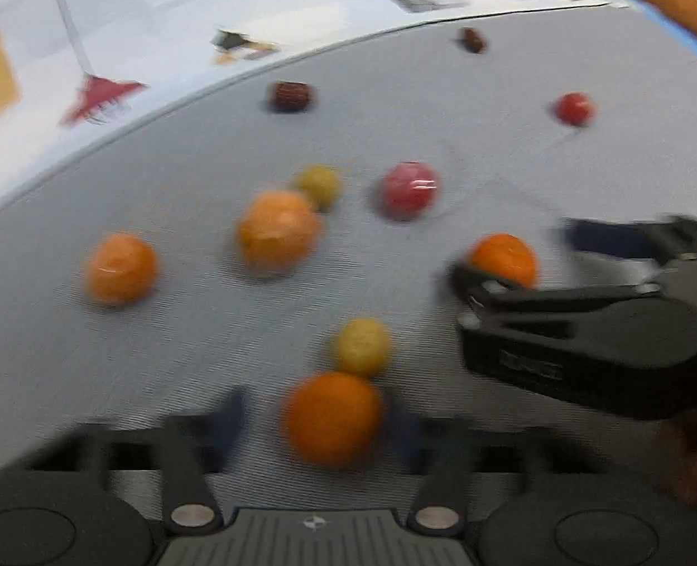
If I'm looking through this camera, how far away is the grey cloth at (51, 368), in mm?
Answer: around 164 mm
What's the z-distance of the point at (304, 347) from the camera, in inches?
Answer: around 7.0 in
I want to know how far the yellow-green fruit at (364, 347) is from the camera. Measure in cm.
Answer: around 16.1 cm
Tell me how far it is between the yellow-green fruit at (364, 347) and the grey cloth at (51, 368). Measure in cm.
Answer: around 15.3 cm
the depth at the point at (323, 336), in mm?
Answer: around 181 mm
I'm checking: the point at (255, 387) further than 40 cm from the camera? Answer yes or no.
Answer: no
